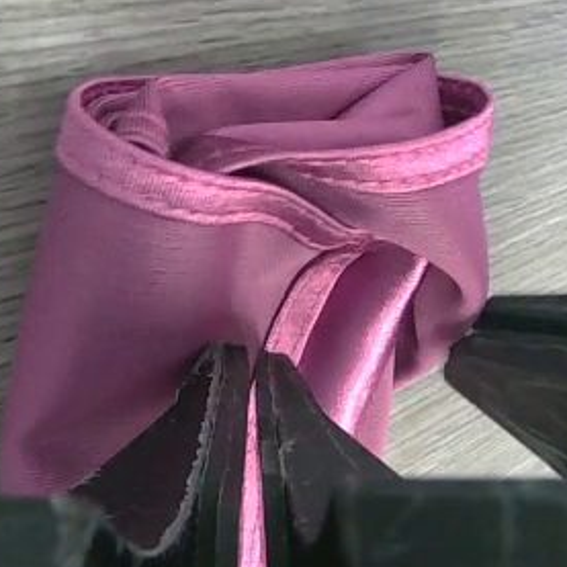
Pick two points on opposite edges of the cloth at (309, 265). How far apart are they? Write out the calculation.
True size: about 7.9 cm
Edges: (29, 290), (486, 250)
Apparent size = sqrt((486 - 29)^2 + (290 - 250)^2) = 459 px
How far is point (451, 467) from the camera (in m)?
0.236
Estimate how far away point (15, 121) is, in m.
0.118
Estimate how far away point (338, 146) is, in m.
0.131
